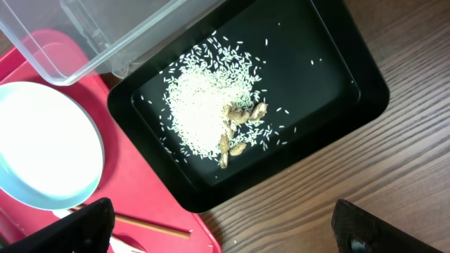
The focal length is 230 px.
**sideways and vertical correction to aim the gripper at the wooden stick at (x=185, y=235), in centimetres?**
5.8 left and 22.3 down

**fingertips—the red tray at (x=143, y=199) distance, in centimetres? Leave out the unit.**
27.9

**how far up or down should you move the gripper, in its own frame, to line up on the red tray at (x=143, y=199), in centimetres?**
16.8 down

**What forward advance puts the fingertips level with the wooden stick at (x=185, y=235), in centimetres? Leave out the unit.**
17.3

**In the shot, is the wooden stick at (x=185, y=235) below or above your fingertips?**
below

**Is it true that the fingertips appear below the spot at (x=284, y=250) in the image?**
no

